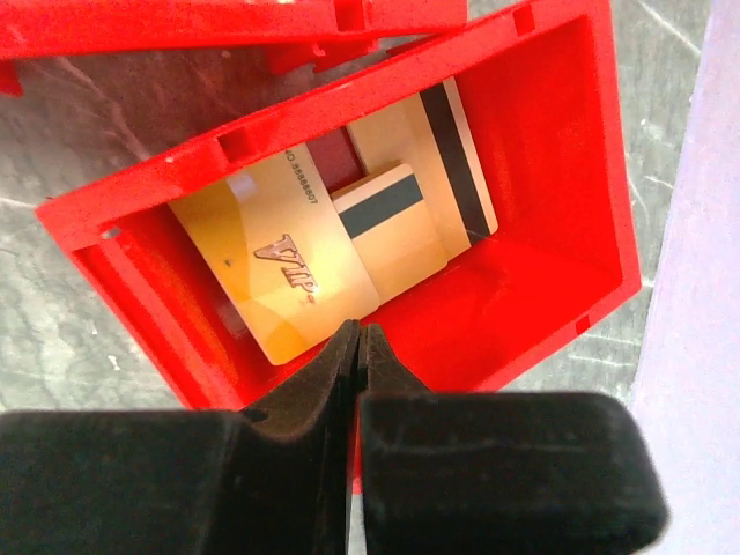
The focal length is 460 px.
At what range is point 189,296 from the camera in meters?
0.15

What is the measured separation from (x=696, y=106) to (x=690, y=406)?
0.19 meters

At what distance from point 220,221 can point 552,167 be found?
13.1cm

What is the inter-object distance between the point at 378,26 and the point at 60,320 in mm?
154

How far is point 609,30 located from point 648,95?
0.508ft

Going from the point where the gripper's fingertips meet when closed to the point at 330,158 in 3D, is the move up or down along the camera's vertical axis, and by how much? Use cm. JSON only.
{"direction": "up", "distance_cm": 6.6}

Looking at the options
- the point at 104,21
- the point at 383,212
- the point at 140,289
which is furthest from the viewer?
the point at 383,212

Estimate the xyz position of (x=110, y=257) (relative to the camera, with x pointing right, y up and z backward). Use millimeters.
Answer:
(-75, 5, -125)

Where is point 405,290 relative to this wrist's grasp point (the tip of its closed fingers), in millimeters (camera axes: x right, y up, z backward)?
(16, 9, -72)

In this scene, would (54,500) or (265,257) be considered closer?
(54,500)

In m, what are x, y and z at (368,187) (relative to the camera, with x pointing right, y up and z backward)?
(-0.004, 0.037, -0.193)

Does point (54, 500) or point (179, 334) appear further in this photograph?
point (179, 334)

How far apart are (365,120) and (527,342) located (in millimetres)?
111

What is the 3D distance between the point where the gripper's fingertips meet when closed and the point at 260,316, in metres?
0.06

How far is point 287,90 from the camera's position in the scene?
182 mm

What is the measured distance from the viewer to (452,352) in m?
0.18

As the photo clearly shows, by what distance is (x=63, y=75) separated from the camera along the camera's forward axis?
15.0cm

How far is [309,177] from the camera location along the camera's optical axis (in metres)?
0.18

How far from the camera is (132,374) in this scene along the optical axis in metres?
0.18

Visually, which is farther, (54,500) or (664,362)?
(664,362)

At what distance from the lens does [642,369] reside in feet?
1.09

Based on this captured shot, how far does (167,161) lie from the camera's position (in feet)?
0.34

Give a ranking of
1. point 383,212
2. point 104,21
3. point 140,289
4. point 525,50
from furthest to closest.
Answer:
point 383,212, point 525,50, point 140,289, point 104,21

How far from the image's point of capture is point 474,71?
0.19 metres

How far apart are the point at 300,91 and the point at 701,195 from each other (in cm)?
25.4

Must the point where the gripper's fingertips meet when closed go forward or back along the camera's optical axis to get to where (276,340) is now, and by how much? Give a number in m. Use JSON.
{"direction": "forward", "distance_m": 0.043}

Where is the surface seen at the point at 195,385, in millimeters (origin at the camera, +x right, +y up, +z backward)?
(-62, -38, -153)
